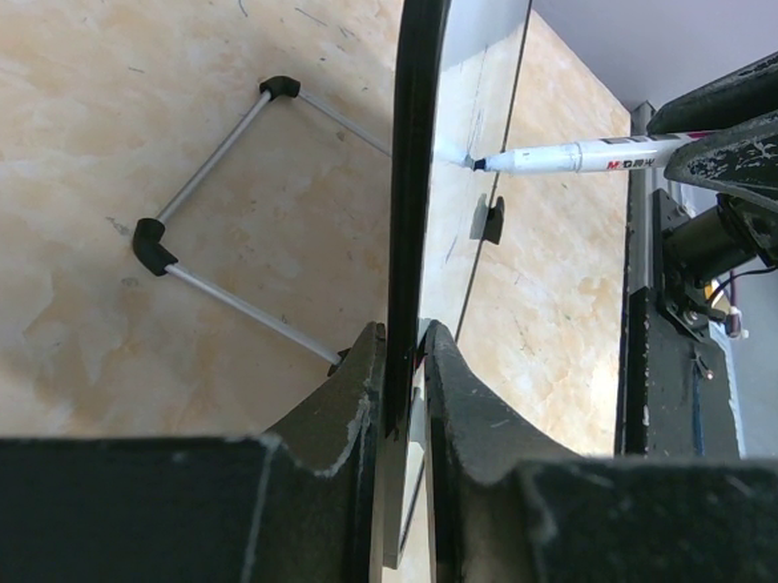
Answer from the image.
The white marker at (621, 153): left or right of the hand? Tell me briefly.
Right, judging by the image.
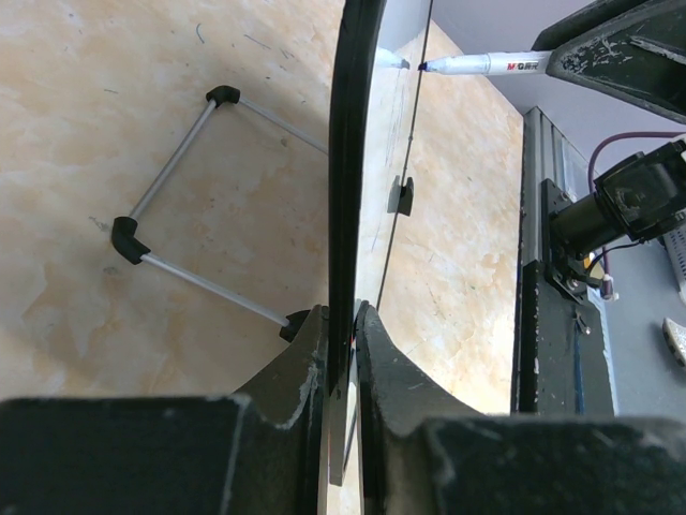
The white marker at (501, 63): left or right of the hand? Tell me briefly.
Right, judging by the image.
